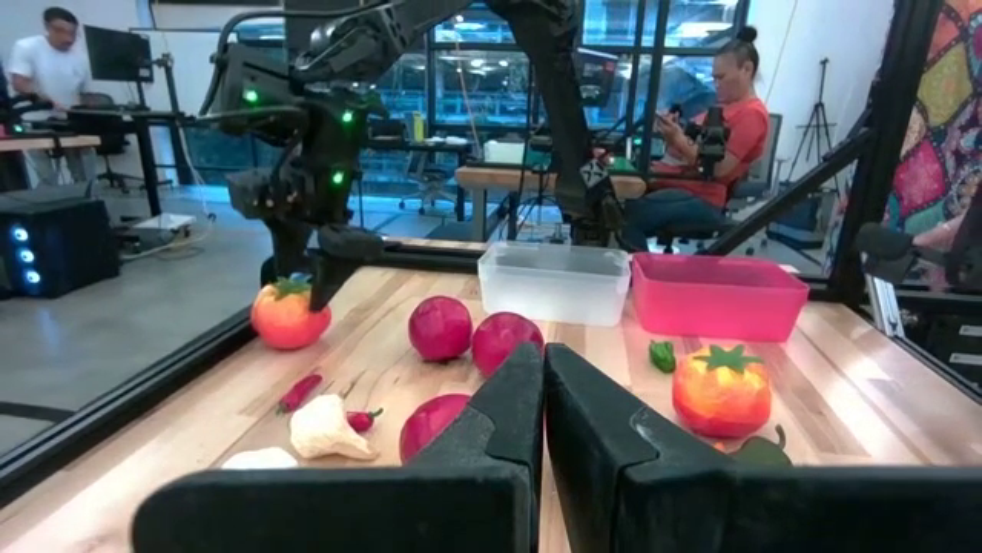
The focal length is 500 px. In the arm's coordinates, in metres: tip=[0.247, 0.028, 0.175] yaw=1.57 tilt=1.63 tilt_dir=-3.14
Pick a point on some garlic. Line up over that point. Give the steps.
Garlic: at (322, 432)
Where the gripper would land: below the image
Offset right in the image ≈ -0.128 m
Offset up in the image ≈ 0.206 m
Image right, in the arm's axes = (cos(yaw), sin(yaw)) = (cos(1.57), sin(1.57)) = (0.001, 1.000)
Image up, in the arm's axes = (-sin(yaw), cos(yaw)) = (-1.000, 0.001)
Move = offset right × image right + offset up × image up = -0.128 × (0.001, 1.000) + 0.206 × (-1.000, 0.001) = (-0.206, -0.128) m
Goal = tip + move = (0.247, 0.028) + (-0.206, -0.128) = (0.041, -0.100) m
Length of the move = √((-0.206)² + (-0.128)²) = 0.243 m
Lined up already (within 0.02 m)? 0.243 ≥ 0.02, so no
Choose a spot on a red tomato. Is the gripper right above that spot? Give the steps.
Red tomato: at (292, 327)
Where the gripper would land: below the image
Offset right in the image ≈ -0.210 m
Offset up in the image ≈ 0.362 m
Image right, in the arm's axes = (cos(yaw), sin(yaw)) = (cos(1.57), sin(1.57)) = (0.001, 1.000)
Image up, in the arm's axes = (-sin(yaw), cos(yaw)) = (-1.000, 0.001)
Move = offset right × image right + offset up × image up = -0.210 × (0.001, 1.000) + 0.362 × (-1.000, 0.001) = (-0.362, -0.210) m
Goal = tip + move = (0.247, 0.028) + (-0.362, -0.210) = (-0.115, -0.182) m
Length of the move = √((-0.362)² + (-0.210)²) = 0.419 m
Lined up (within 0.02 m)? 0.419 ≥ 0.02, so no
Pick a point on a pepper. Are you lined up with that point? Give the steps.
Pepper: at (315, 378)
Where the gripper would land: below the image
Offset right in the image ≈ -0.170 m
Offset up in the image ≈ 0.310 m
Image right, in the arm's axes = (cos(yaw), sin(yaw)) = (cos(1.57), sin(1.57)) = (0.001, 1.000)
Image up, in the arm's axes = (-sin(yaw), cos(yaw)) = (-1.000, 0.001)
Move = offset right × image right + offset up × image up = -0.170 × (0.001, 1.000) + 0.310 × (-1.000, 0.001) = (-0.310, -0.170) m
Goal = tip + move = (0.247, 0.028) + (-0.310, -0.170) = (-0.063, -0.142) m
Length of the move = √((-0.310)² + (-0.170)²) = 0.354 m
Lined up (within 0.02 m)? 0.354 ≥ 0.02, so no
